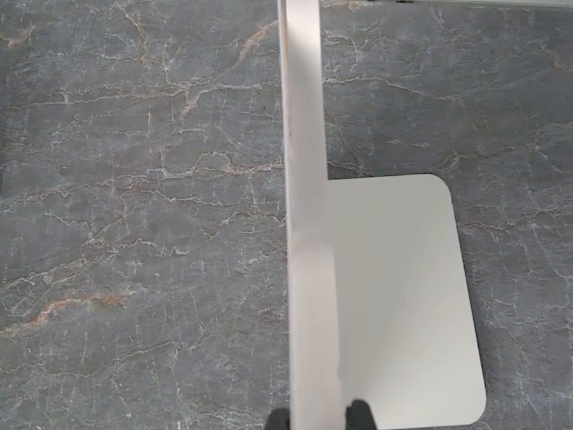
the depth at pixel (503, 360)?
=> 26.2 centimetres
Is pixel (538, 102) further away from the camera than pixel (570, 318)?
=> yes
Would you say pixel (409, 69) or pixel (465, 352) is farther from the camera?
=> pixel (409, 69)
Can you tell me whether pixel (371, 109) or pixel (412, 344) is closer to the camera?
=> pixel (412, 344)
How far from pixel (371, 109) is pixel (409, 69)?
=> 4.3 centimetres
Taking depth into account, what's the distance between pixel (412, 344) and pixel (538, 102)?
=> 18.7 centimetres
